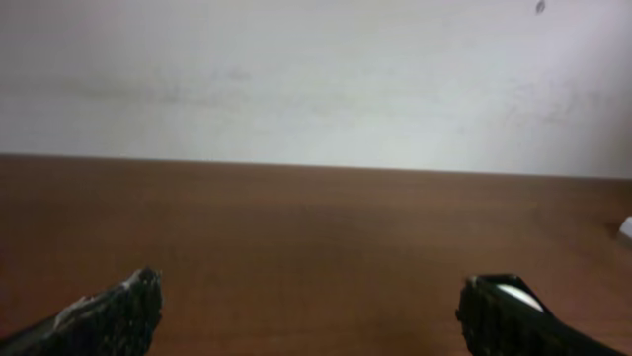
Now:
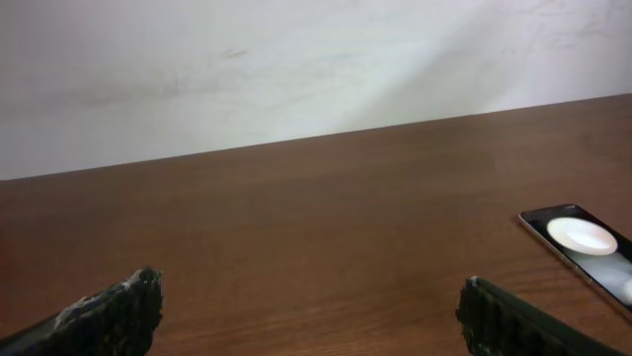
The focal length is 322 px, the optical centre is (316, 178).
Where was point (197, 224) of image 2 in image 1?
[173, 235]
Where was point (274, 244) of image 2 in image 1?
[246, 268]
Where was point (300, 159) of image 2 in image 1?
[281, 185]
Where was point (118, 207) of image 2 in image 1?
[93, 202]
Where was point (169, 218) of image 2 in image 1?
[145, 223]
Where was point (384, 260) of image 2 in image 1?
[346, 300]
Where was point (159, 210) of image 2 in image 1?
[136, 213]
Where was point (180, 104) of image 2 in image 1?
[174, 111]
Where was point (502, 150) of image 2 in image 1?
[463, 210]
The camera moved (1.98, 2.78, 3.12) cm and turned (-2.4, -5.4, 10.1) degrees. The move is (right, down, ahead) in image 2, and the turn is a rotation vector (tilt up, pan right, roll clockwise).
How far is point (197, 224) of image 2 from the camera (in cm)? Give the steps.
Same point in image 1: (173, 235)
Lens distortion: small
Without the rotation = (173, 235) rotated by (2.4, 5.4, -10.1) degrees = (219, 240)
Shift in x = 219 - 197 = 22 px
Pixels from centre = 219 - 316 = -97 px
Depth = (focal length × move right - pixels from centre × move ahead) / shift = (322 × 1.98 - (-97) × 3.12) / 22 = (637.56 - (-302.64)) / 22 = 940.2 / 22 = 42.7 cm
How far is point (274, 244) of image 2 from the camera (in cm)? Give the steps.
Same point in image 1: (246, 268)
Lens distortion: small
Without the rotation = (246, 268) rotated by (2.4, 5.4, -10.1) degrees = (293, 261)
Shift in x = 293 - 274 = 19 px
Pixels from centre = 293 - 316 = -23 px
Depth = (focal length × move right - pixels from centre × move ahead) / shift = (322 × 1.98 - (-23) × 3.12) / 19 = (637.56 - (-71.76)) / 19 = 709.32 / 19 = 37.3 cm
